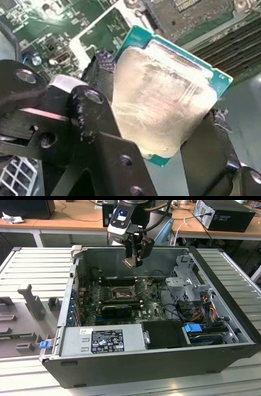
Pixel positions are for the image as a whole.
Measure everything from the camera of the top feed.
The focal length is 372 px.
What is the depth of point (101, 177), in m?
0.080
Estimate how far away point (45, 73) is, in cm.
32.8
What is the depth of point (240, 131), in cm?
28.6
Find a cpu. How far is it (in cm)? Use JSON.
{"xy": [160, 103], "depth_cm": 14.6}
